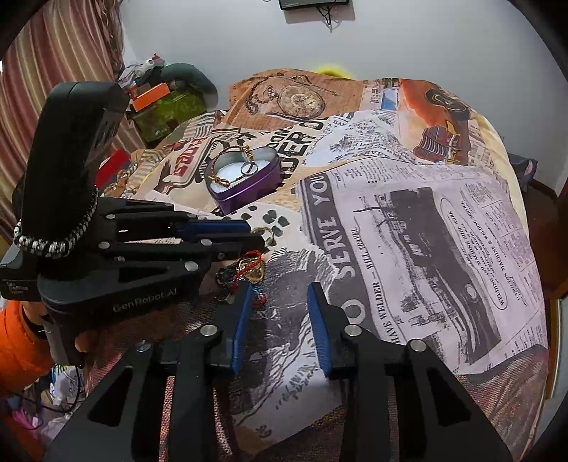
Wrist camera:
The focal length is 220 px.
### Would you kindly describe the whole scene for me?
A black robotic gripper reaches over a large blanket printed with newspaper-style text and pictures, and some jewelry hangs near its jaws. Another black gripper with a beaded string around it is at the left, beside a person's hand and orange sleeve. A bowl with more jewelry sits further back, with a pale wall and striped curtains behind.

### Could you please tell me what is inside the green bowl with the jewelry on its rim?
The bowl is actually purple on the outside, with a pale inside and gold-coloured jewelry draped over its rim.

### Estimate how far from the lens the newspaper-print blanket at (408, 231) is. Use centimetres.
16.5

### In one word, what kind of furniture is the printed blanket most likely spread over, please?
Bed

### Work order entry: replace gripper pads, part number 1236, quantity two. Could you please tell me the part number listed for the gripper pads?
Part number 1236

